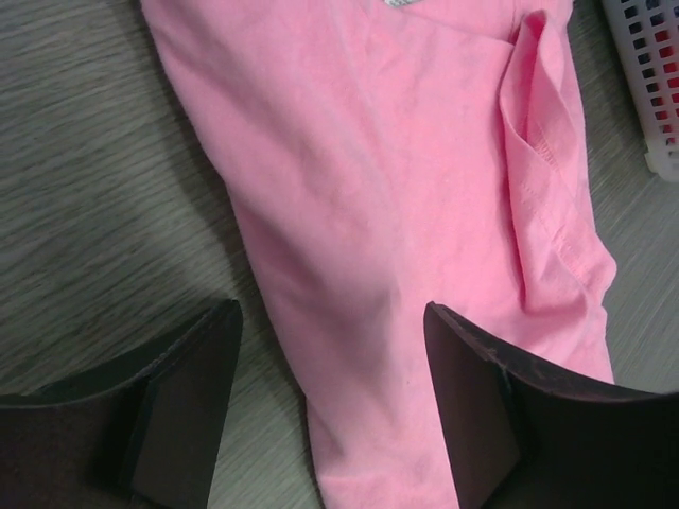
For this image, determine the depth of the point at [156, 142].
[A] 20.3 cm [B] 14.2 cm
B
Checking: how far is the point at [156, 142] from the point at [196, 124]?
2.0 cm.
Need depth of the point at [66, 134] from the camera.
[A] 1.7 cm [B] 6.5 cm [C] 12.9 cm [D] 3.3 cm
C
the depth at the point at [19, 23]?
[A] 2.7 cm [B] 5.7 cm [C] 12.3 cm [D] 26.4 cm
C
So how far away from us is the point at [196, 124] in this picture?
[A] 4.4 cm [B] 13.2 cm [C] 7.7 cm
B
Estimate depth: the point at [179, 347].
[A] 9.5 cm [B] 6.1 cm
A
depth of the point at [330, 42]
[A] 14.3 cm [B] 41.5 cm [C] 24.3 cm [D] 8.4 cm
A
